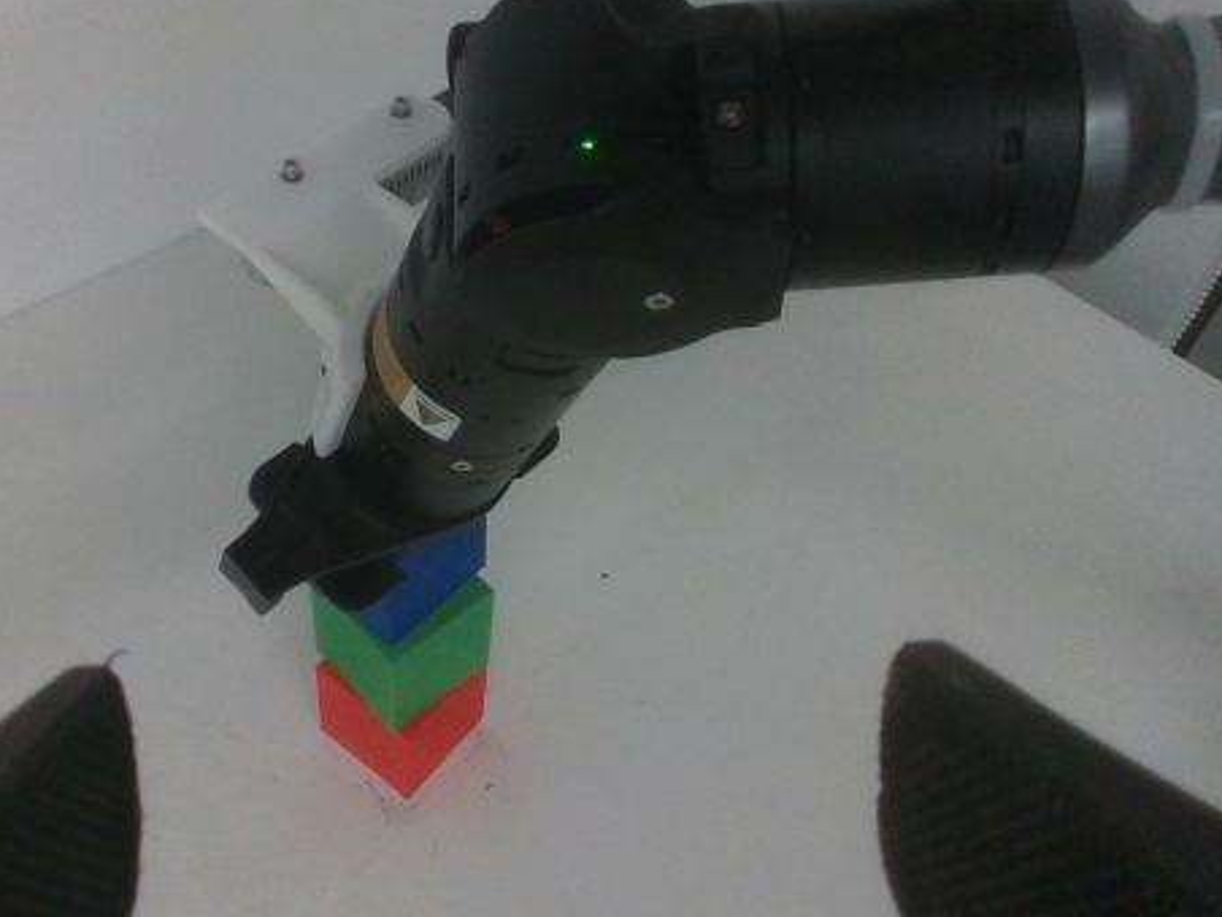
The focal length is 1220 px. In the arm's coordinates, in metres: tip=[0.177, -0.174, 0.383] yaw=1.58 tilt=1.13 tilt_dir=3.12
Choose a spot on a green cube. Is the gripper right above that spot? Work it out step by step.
Green cube: pixel (404, 674)
Spot straight below the gripper: below the picture
Gap right in the picture ≈ -0.016 m
Gap up in the picture ≈ 0.178 m
Picture right, in the arm's axes = (cos(yaw), sin(yaw)) = (cos(1.58), sin(1.58)) = (-0.009, 1.000)
Picture up, in the arm's axes = (-sin(yaw), cos(yaw)) = (-1.000, -0.009)
Move = gap right · picture right + gap up · picture up = -0.016 · (-0.009, 1.000) + 0.178 · (-1.000, -0.009) = (-0.178, -0.018) m
Goal = tip + move = (0.177, -0.174) + (-0.178, -0.018) = (-0.001, -0.192) m
Length of the move = √((-0.178)² + (-0.018)²) = 0.179 m
Lined up (within 0.02 m)? 0.179 ≥ 0.02, so no
